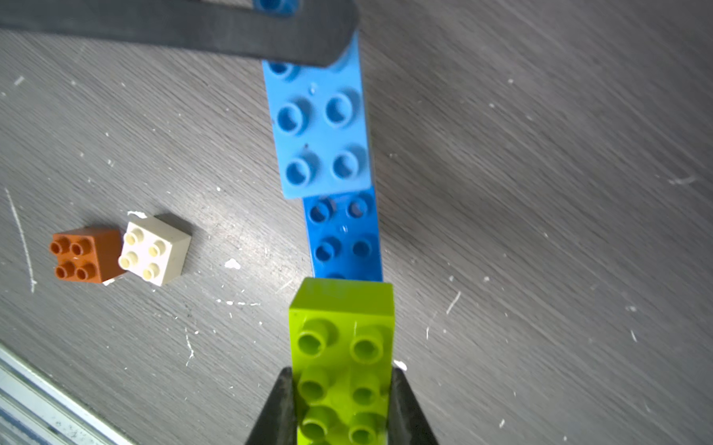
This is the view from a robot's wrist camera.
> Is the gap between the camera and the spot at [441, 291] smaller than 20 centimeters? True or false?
True.
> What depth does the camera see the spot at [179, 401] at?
21.6 centimeters.
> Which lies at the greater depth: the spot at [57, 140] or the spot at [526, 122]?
The spot at [57, 140].
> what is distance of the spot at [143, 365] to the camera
21.4 centimeters.
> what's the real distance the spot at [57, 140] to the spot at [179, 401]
20.4 centimeters.
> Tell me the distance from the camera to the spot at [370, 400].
7.8 centimeters.
